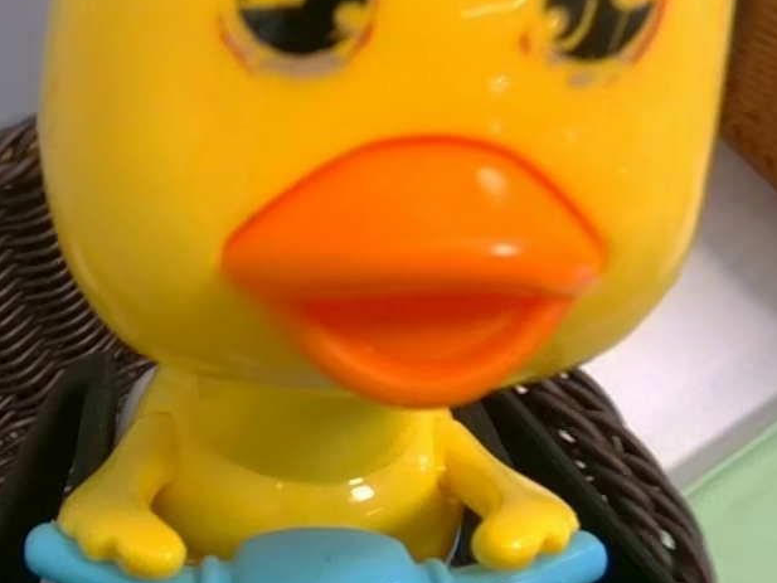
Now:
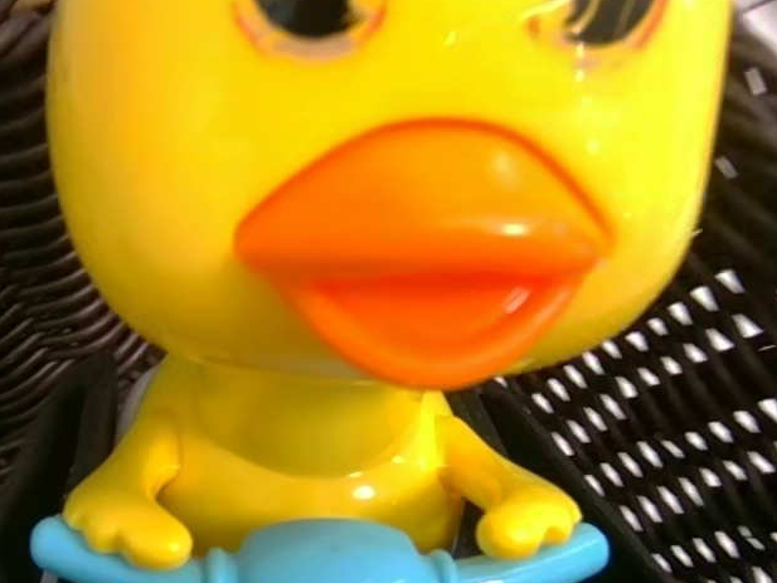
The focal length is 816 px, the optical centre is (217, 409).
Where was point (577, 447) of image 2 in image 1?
hidden
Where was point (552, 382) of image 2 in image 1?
hidden
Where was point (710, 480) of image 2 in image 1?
hidden
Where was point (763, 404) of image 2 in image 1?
hidden
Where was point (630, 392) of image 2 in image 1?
hidden
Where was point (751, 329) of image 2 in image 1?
hidden
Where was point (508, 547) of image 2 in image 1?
moved
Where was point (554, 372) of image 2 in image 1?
hidden
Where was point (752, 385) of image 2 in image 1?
hidden
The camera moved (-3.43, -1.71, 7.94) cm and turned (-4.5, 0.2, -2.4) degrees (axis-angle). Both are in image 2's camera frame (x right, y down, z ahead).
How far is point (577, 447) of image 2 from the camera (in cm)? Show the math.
Match in image 1: hidden, so can't triangulate
Estimated depth ≈ 18.4 cm
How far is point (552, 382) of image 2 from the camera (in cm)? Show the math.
Match in image 1: hidden, so can't triangulate
Estimated depth ≈ 18.4 cm
